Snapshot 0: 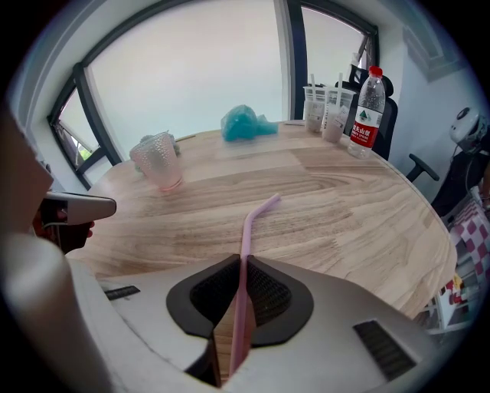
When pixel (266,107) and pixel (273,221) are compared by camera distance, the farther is pixel (266,107).
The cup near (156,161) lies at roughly 0.156 metres from the camera.
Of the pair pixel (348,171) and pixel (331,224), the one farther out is pixel (348,171).
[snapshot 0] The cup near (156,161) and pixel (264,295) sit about 0.221 metres from each other.
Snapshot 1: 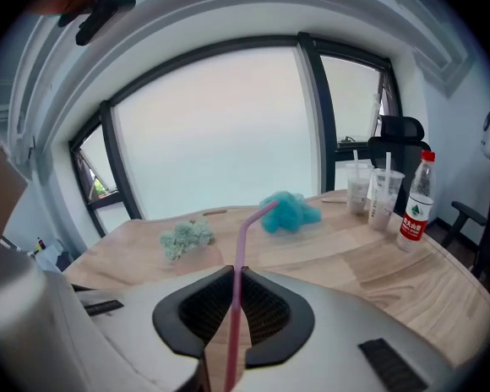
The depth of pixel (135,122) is 0.744 metres.
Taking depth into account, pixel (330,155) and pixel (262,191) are 0.522 metres apart.
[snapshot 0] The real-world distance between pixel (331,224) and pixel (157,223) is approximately 0.237 metres.
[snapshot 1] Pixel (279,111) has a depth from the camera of 0.740 metres.
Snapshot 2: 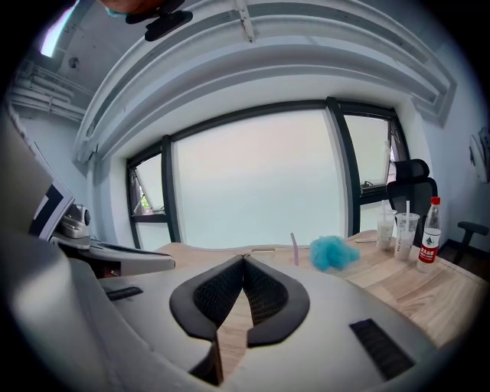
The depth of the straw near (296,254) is 0.445 metres.
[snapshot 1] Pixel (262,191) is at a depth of 0.920 metres.
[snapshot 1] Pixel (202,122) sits 0.769 metres from the camera.
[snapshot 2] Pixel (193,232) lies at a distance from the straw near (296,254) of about 0.979 metres.
